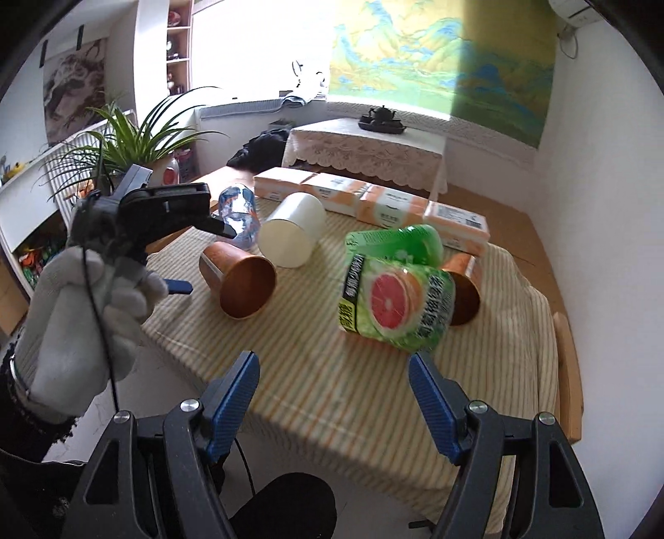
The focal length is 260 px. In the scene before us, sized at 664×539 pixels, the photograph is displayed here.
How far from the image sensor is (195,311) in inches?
10.85

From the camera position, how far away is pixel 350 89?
135.9 cm

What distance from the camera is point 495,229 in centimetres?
112.5

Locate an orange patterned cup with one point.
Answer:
(238, 282)

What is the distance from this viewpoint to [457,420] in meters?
0.069

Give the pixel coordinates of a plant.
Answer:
(124, 141)

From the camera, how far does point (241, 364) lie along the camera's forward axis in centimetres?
10.2

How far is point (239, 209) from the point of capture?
1.082 feet

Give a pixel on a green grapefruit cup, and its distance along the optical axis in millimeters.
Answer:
(396,303), 209 millimeters

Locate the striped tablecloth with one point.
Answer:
[315,373]

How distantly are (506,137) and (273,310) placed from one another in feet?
5.720

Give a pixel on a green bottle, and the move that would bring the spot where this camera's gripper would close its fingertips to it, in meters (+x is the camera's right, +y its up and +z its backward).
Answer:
(398,243), offset (0.076, 0.090, -0.168)

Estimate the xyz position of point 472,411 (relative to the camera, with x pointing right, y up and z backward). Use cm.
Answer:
(4.8, -4.3, -7.1)

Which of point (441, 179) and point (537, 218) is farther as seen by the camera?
point (537, 218)

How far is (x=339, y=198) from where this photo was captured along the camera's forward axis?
0.426 m

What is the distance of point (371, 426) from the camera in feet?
0.651

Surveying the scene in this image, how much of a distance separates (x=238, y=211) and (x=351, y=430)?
0.984 ft

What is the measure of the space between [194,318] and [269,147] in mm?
1361

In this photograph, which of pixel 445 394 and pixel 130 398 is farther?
pixel 130 398

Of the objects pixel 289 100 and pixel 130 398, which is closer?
pixel 130 398

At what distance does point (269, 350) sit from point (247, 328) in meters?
0.039

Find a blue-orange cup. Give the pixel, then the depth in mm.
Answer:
(238, 214), 323 mm

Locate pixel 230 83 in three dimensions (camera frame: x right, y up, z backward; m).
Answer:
(-1.196, 2.354, -2.049)
